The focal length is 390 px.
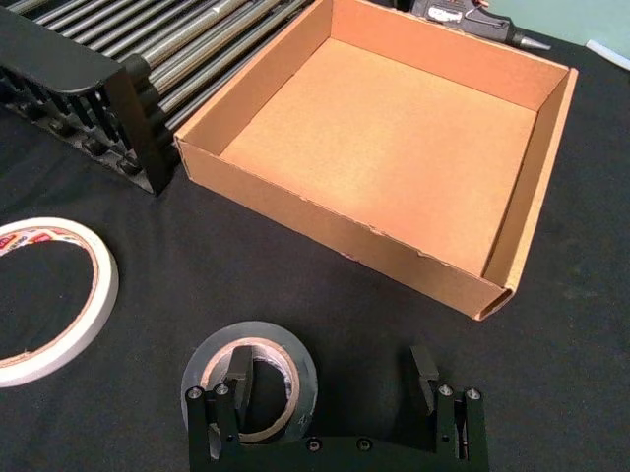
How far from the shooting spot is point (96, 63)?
7.00 inches

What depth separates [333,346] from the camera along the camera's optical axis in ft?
0.662

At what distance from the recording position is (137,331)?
202 mm

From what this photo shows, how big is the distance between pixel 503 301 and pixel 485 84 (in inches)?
7.94

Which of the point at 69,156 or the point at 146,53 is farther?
the point at 69,156

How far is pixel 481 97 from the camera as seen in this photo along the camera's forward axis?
12.23 inches

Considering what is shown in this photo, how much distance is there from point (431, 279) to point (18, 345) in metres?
0.215

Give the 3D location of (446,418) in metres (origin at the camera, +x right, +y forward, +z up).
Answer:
(0.049, 0.147, -0.068)

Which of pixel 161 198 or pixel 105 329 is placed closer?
pixel 105 329

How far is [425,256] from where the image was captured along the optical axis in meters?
0.190

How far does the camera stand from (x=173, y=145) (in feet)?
0.808

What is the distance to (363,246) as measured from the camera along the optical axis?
211mm

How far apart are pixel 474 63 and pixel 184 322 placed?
282 millimetres

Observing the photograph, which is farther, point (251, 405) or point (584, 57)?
point (584, 57)

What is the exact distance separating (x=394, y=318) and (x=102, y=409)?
5.95 inches

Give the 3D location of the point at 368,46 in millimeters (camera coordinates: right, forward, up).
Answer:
(44, 334, 170)

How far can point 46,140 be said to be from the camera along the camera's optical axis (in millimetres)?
272

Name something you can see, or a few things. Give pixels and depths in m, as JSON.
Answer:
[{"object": "silver tape", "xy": [301, 366], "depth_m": 0.176}, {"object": "brown box", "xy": [374, 158], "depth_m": 0.270}]
